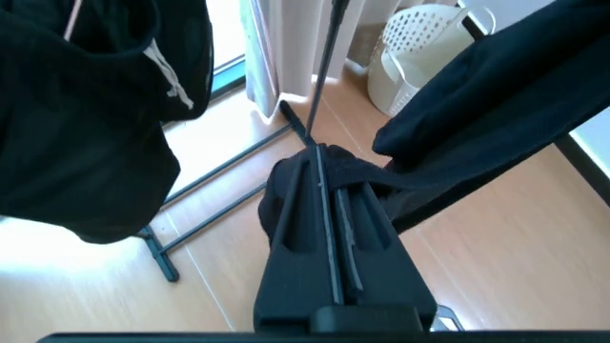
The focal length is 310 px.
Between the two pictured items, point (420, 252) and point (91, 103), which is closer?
point (91, 103)

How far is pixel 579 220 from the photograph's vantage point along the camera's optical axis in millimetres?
1361

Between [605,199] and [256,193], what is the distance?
5.134 ft

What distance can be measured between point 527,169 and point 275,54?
4.132 feet

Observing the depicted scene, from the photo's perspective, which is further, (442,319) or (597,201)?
(597,201)

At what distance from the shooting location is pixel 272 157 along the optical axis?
1.336m

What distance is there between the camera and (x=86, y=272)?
45.79 inches

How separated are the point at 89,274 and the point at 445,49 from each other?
1694 mm

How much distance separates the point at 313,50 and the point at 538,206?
47.76 inches

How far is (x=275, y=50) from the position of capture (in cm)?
102.7

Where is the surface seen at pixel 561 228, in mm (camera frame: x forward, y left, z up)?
(1348, -1151, -251)

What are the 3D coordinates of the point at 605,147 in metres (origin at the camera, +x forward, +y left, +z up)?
(1.289, -1.283, 0.100)

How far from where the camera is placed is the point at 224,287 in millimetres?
1174

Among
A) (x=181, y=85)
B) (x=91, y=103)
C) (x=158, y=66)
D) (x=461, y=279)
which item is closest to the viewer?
(x=91, y=103)

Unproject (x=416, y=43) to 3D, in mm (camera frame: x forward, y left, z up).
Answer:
(1392, -521, 576)

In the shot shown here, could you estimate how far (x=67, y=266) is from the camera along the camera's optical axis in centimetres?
116.7

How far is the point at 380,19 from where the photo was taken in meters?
1.175

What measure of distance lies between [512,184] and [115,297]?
171.5 centimetres

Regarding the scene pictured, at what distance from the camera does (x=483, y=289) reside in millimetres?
1259

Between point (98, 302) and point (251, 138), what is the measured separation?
844mm

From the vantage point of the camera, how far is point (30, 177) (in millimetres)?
304

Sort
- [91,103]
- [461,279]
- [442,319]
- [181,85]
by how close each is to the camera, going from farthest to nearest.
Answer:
1. [461,279]
2. [442,319]
3. [181,85]
4. [91,103]

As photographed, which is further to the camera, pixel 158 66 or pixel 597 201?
pixel 597 201
